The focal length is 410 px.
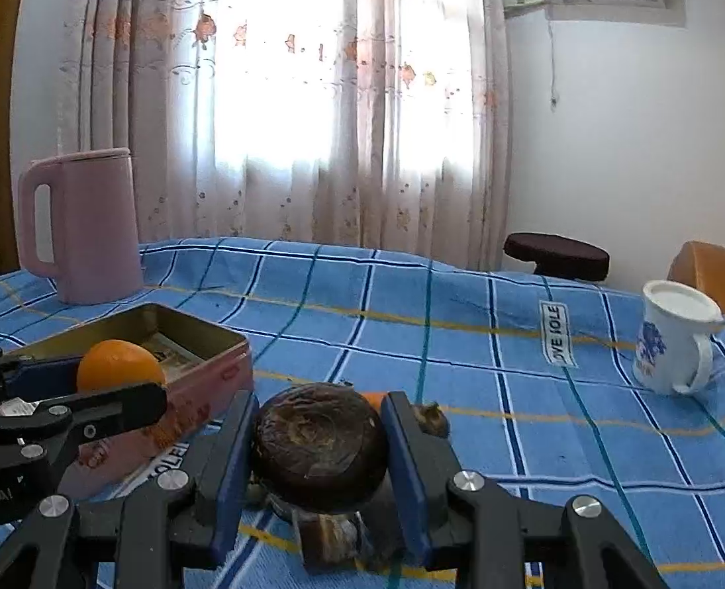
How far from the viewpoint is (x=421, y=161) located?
6.232 ft

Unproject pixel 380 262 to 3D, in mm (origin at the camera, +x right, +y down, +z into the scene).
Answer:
(23, -41, 523)

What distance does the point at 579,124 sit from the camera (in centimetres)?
210.9

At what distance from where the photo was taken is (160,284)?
0.55m

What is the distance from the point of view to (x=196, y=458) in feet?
0.27

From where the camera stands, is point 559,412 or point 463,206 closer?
point 559,412

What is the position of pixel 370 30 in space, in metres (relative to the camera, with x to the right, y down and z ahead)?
(0.062, -1.085, 1.419)

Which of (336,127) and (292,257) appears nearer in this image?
(292,257)

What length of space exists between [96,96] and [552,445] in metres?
1.21

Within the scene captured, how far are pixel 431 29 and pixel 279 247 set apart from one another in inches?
69.38

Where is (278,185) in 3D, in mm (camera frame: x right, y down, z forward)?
(-293, -387, 1384)

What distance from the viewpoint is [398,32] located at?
1521mm

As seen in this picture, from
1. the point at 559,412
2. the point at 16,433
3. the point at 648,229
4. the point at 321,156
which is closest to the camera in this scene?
the point at 16,433

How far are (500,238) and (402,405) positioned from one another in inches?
101.57

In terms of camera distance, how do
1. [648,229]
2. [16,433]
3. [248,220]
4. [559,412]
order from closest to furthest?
[16,433] < [559,412] < [248,220] < [648,229]

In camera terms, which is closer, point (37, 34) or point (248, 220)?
point (37, 34)

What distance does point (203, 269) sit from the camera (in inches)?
21.89

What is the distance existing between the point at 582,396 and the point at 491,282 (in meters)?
0.19

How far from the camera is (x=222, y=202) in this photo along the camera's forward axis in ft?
4.09

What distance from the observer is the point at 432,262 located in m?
0.53

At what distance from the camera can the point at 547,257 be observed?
194.8cm

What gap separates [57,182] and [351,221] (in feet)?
4.01

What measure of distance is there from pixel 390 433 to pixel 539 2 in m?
2.96
